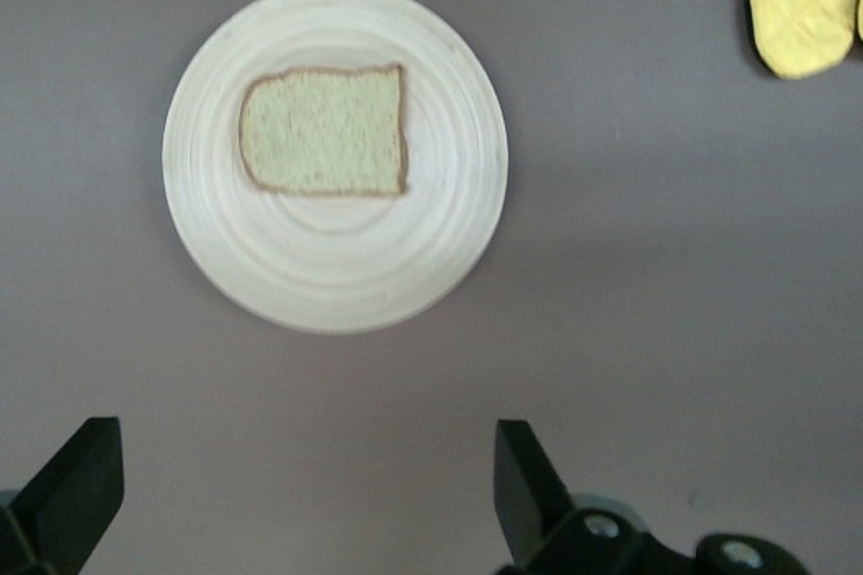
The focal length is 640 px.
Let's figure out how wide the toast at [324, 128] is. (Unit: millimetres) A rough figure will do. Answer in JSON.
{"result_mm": 144}
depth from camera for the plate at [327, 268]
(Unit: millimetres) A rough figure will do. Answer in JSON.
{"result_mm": 590}
